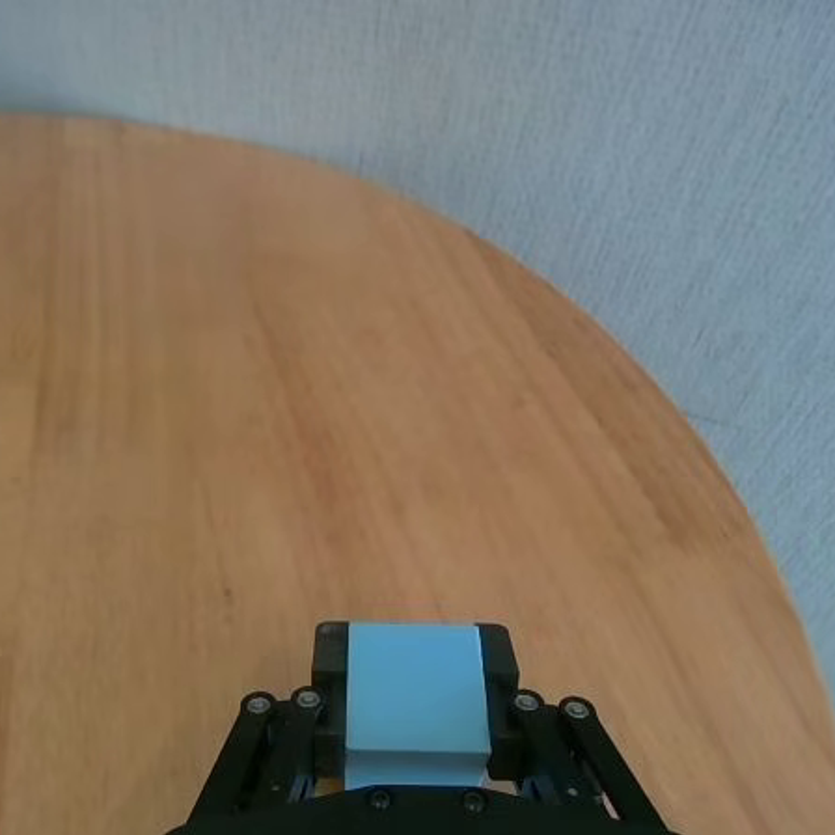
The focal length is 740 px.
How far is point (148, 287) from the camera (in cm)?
30.8
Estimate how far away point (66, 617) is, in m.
0.196
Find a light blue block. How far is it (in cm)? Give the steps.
Position in the image: (416, 675)
Opposite edges: (347, 705), (485, 705)
Size in the image = 485 − 347 = 138 px
Real size ≈ 2.7 cm
Distance = focal length × real size ÷ size in the image = 740 × 2.7 ÷ 138 = 14.5 cm
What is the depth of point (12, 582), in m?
0.202
